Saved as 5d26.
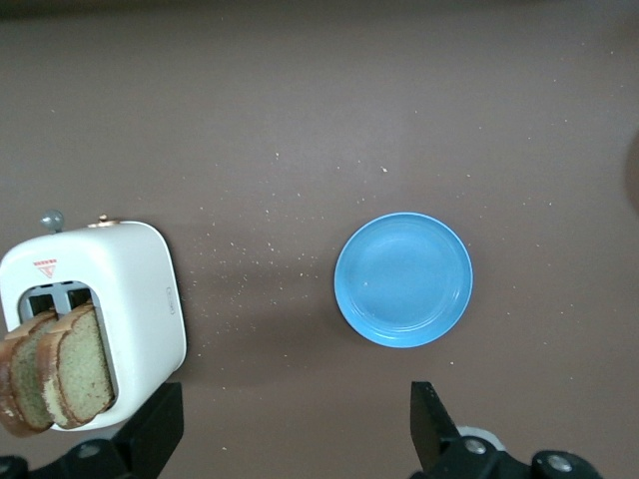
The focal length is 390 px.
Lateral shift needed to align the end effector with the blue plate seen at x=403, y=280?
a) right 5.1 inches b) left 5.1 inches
a)
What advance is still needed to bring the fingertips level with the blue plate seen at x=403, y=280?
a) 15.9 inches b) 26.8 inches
a)
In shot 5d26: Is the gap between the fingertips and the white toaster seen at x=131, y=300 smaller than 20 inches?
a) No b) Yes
b)
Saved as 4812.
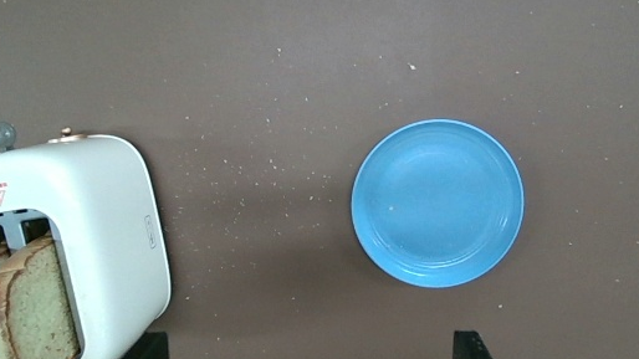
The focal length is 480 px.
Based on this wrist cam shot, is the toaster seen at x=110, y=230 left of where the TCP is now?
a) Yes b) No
a)
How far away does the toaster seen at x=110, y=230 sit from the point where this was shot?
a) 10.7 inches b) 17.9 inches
b)
